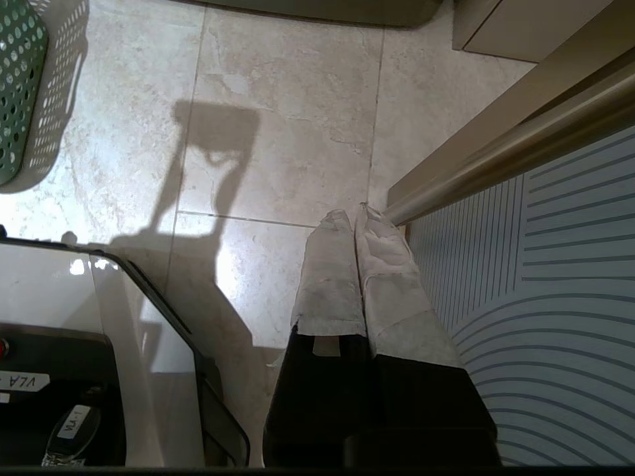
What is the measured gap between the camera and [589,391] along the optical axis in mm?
245

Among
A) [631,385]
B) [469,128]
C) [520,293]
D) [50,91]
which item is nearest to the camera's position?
[631,385]

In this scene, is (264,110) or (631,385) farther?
(264,110)

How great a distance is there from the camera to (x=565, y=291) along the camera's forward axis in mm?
278

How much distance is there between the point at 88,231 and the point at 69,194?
0.075 meters

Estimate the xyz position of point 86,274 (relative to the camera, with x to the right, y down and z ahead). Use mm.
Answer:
(-264, 41, 479)

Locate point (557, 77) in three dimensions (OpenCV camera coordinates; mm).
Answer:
(165, -111, 290)

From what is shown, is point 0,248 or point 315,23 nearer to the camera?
point 0,248

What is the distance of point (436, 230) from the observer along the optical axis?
1.851ft

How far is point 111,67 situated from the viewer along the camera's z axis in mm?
770

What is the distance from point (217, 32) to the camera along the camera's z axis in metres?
0.793

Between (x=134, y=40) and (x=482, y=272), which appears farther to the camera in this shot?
(x=134, y=40)

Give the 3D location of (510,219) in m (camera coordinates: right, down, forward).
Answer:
(0.169, -0.016, 0.372)

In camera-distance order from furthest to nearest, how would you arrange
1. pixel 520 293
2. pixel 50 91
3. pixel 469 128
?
pixel 50 91 → pixel 469 128 → pixel 520 293

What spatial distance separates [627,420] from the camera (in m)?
0.217

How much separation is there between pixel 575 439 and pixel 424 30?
2.556 ft

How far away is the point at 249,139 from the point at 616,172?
2.067 ft

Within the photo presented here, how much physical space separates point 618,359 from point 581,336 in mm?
32

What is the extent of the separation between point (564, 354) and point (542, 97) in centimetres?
18.0

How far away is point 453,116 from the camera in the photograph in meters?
0.817

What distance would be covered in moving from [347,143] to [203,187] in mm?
277

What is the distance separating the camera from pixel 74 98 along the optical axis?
759 millimetres

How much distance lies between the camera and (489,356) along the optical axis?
0.364m
